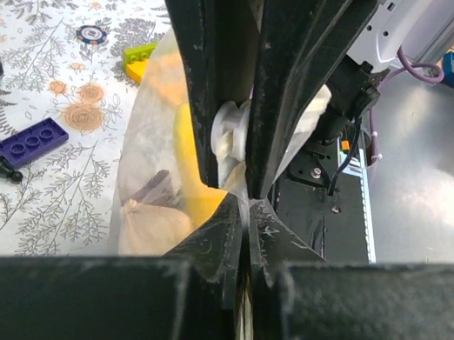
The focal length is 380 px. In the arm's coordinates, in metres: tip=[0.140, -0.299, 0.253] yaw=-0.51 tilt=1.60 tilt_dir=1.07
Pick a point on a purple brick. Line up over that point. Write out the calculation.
Purple brick: pixel (30, 142)
Going straight down, the gripper lands at: (245, 197)
Gap right in the picture ≈ -0.173 m
Gap up in the picture ≈ 0.182 m
Picture right, in the arm's axes = (cos(yaw), sin(yaw)) = (cos(-0.51), sin(-0.51)) = (0.873, -0.488)
Picture up, in the arm's axes = (-sin(yaw), cos(yaw)) = (0.488, 0.873)
Move = gap right × picture right + gap up × picture up = -0.173 × (0.873, -0.488) + 0.182 × (0.488, 0.873) = (-0.062, 0.243) m
Goal = tip + move = (0.140, -0.299) + (-0.062, 0.243) = (0.078, -0.056) m
Distance to move = √((-0.062)² + 0.243²) = 0.251 m
Lined up to begin with (within 0.02 m)? 0.251 ≥ 0.02, so no
